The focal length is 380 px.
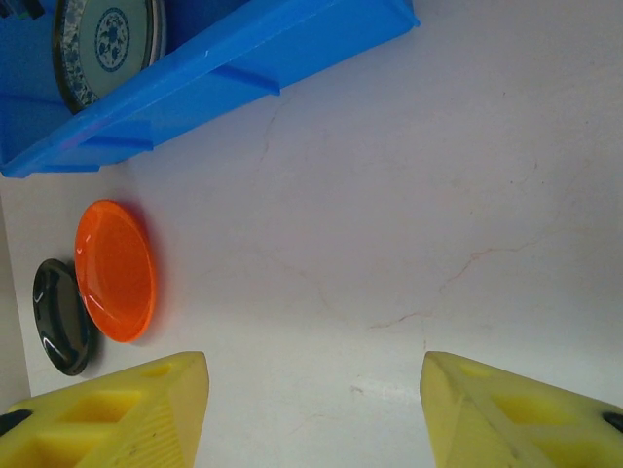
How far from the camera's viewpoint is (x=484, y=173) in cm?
20.2

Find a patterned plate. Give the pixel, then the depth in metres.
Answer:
[108,44], 0.342 metres

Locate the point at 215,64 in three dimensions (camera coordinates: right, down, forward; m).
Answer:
(-0.044, -0.079, 0.178)

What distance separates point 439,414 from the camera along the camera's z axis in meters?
0.083

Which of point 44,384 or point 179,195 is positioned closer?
point 179,195

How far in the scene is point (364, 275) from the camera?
24.9cm

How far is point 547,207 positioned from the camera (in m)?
0.187

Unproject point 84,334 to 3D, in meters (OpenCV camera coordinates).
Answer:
(-0.271, 0.121, 0.456)

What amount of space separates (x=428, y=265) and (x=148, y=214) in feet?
0.909

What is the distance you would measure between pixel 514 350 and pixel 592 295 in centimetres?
4.7

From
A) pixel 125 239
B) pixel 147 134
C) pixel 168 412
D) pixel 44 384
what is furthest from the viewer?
pixel 44 384

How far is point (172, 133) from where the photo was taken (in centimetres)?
32.0

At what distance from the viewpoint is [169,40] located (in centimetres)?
32.3

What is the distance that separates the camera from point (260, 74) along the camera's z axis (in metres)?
0.226

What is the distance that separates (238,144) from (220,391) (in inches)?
8.59

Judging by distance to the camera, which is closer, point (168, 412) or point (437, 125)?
point (168, 412)

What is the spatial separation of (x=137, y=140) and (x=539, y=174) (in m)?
0.293

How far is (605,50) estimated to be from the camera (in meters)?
0.169
